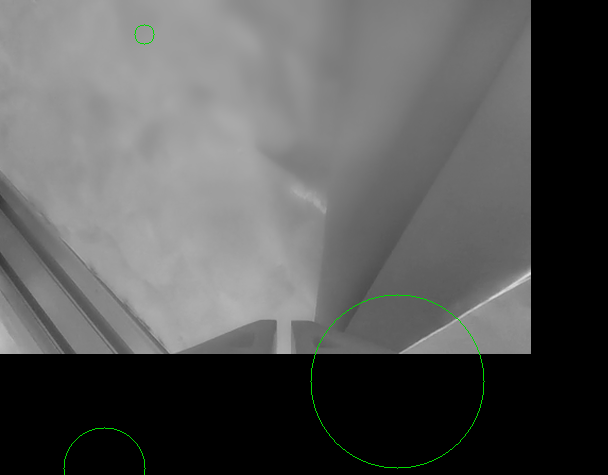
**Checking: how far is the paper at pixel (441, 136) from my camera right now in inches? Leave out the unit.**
3.7

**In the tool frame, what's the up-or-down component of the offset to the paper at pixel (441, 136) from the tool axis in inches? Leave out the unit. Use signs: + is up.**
+1.6

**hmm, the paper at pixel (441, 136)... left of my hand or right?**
right

